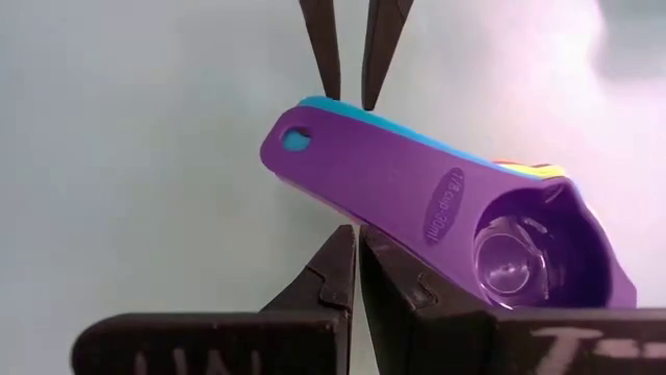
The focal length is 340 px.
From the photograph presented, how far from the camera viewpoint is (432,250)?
11.1cm

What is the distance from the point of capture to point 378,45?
0.131 meters

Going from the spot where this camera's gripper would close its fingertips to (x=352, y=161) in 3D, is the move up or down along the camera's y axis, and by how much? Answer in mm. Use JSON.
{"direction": "up", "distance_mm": 27}

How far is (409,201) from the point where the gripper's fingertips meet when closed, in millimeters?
22

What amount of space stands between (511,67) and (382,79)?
5.36 inches

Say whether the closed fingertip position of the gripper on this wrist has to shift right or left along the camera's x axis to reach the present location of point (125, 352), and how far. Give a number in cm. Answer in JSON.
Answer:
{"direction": "left", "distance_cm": 3.2}

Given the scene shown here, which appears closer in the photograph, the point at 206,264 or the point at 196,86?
the point at 206,264

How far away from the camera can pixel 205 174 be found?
6.86 inches

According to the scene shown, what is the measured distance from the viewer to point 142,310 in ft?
0.503

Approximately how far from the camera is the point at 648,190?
215 mm

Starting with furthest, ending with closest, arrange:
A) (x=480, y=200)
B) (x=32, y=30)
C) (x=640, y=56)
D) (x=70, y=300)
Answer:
(x=640, y=56)
(x=32, y=30)
(x=70, y=300)
(x=480, y=200)

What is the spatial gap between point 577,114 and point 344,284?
0.231m

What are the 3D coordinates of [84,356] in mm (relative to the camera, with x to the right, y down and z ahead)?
(-26, 18, 36)

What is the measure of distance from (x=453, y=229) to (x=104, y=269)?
15.3cm

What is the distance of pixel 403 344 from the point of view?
0.064 metres

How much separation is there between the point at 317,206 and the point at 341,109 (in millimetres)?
64

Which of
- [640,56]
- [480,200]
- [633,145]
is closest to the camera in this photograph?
[480,200]

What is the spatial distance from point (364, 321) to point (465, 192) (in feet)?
0.287

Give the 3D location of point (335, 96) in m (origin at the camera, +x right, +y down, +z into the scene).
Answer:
(0.002, -0.037, 0.141)

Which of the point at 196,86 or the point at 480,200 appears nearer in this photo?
the point at 480,200

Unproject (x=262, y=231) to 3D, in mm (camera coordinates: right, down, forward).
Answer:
(-35, 23, 171)

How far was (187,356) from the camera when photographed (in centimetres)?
3.6

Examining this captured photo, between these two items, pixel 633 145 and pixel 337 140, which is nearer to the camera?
pixel 337 140

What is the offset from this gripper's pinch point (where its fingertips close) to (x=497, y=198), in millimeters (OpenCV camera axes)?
(48, -14, 10)

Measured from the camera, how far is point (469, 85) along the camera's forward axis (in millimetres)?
215

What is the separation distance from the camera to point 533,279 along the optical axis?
0.414ft

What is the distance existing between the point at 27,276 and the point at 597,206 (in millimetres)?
304
